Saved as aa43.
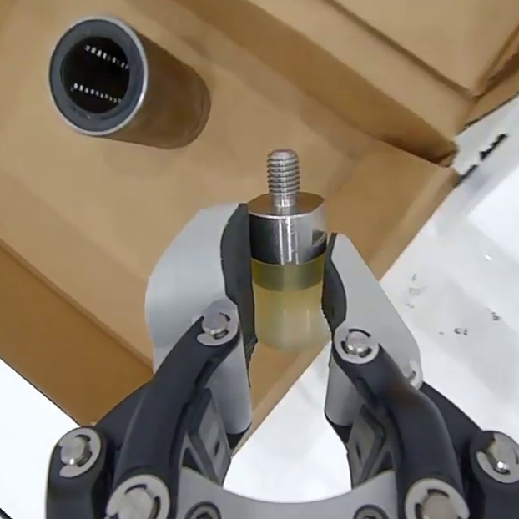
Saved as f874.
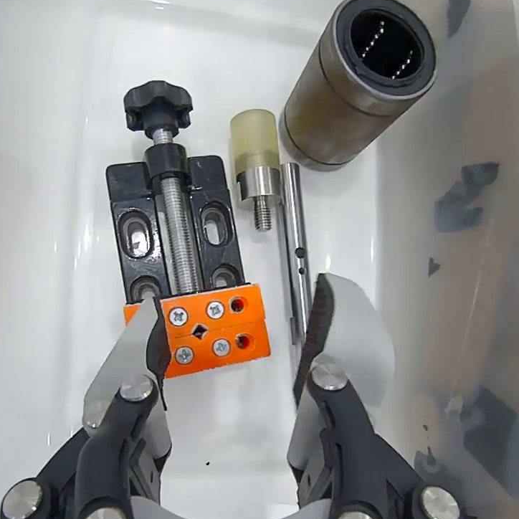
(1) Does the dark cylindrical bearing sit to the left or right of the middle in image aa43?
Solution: left
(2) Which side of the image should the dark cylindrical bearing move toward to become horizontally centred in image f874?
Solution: left
